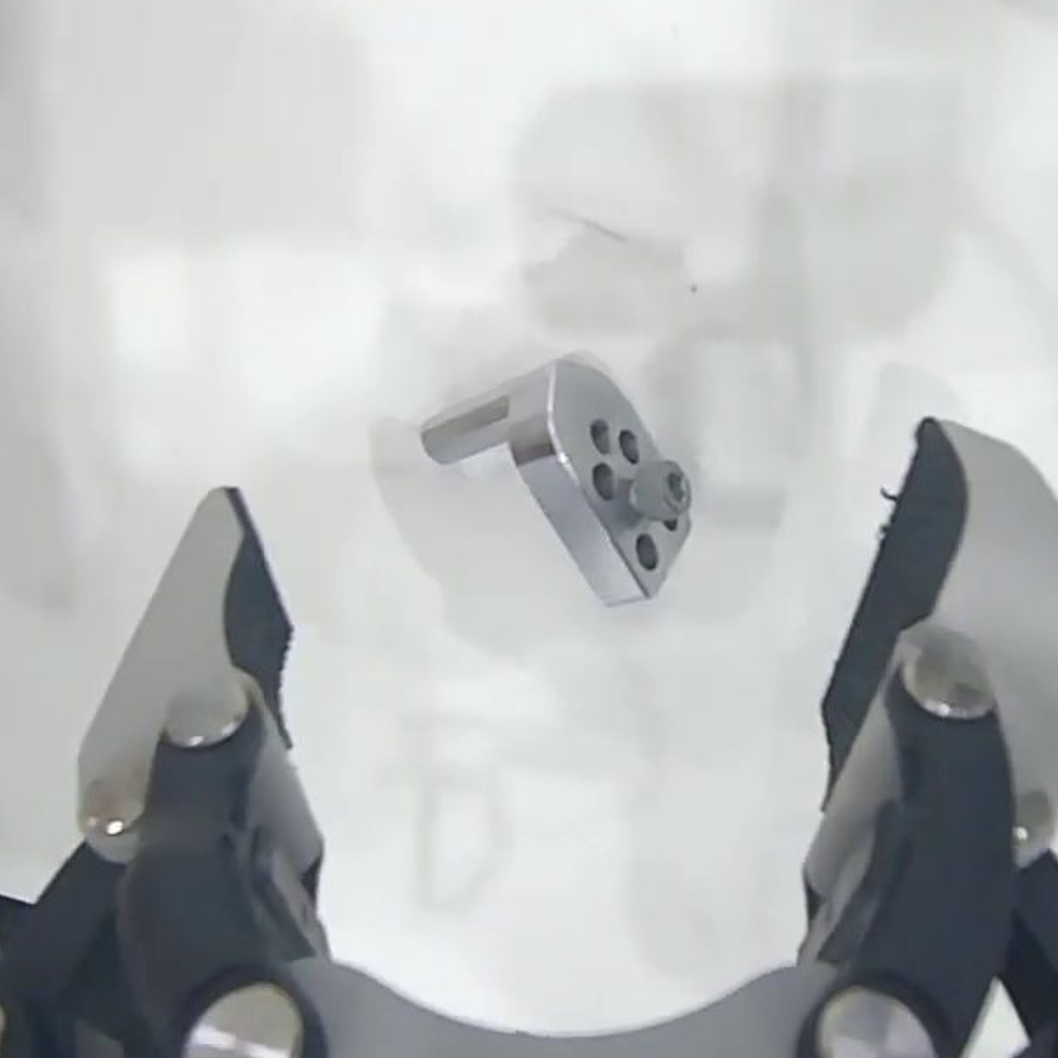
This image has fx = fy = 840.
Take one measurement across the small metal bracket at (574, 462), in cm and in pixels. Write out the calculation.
Real span ≈ 4.4 cm
Edge pixels: (488, 392), (680, 549)
Span in pixels = √((680 − 488)² + (549 − 392)²) = 248 px
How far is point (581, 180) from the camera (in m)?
0.139
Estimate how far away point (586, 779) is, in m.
0.197
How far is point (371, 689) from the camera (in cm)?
19.7
